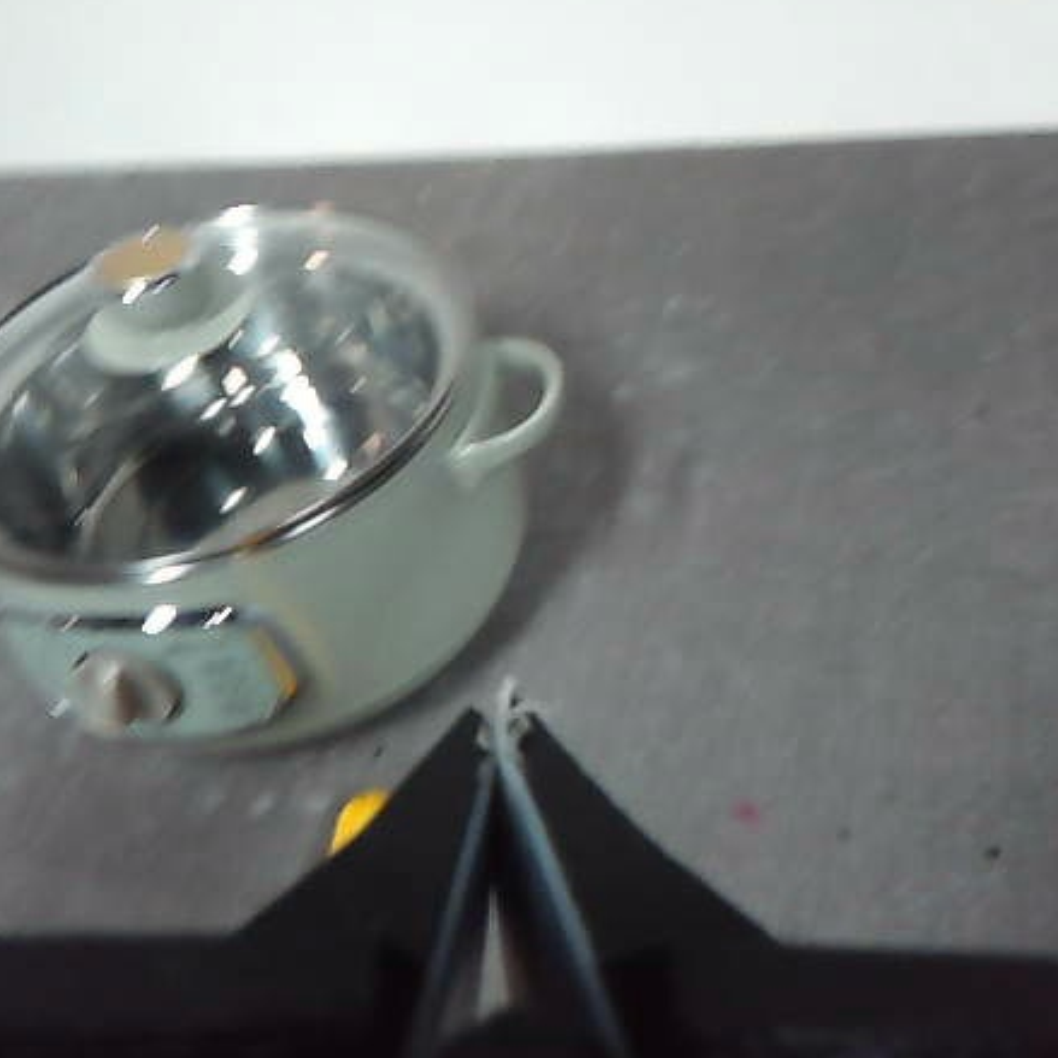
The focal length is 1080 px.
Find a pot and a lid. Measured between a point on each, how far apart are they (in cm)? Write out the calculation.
Pot: at (225, 478), depth ~ 58.1 cm
Lid: at (181, 406), depth ~ 55.4 cm
Gap in the image plane ~ 3.9 cm
Depth gap = 58.1 - 55.4 = 2.7 cm
Distance = sqrt(gap in the image plane**2 + depth gap**2) = sqrt(3.9**2 + 2.7**2) = 4.7 cm
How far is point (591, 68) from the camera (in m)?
0.753
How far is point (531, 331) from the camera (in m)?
0.663
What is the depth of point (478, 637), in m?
0.509
